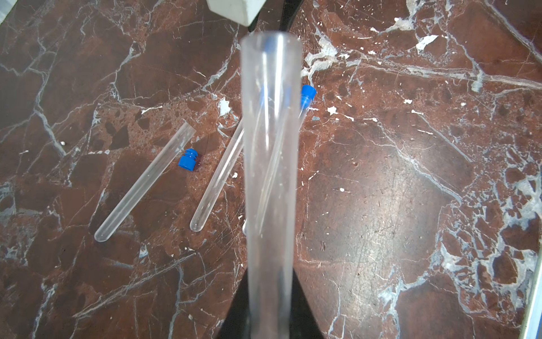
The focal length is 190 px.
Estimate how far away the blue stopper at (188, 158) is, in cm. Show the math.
True size ≈ 2.2 cm
Endpoints: (185, 168), (192, 148)
Size in the image = √((192 − 185)² + (168 − 148)²) = 21 px
Distance from the camera = focal length × true size / size in the image = 190 × 2.2 / 21 = 19.9 cm
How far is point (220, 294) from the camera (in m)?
0.189
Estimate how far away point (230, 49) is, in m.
0.238
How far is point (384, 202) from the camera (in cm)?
19.1
